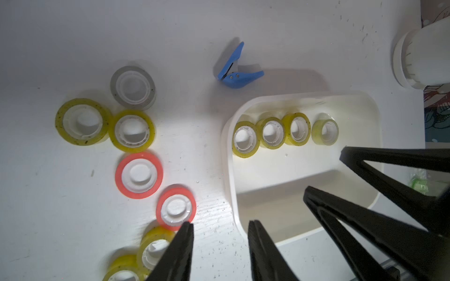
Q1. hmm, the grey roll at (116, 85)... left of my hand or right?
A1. left

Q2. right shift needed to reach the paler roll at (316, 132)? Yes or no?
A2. Yes

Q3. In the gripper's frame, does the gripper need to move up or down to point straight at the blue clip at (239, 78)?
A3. up

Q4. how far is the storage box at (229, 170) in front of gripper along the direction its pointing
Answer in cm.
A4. 7.2

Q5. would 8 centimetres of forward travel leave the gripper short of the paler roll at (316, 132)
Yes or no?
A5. Yes

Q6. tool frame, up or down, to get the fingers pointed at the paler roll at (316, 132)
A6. down

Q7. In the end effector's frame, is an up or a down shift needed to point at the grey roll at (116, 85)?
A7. up

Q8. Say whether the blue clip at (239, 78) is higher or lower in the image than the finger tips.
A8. Higher

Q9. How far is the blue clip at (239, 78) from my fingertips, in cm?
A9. 17.4

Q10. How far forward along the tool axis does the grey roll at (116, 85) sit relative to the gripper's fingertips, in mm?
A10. 123

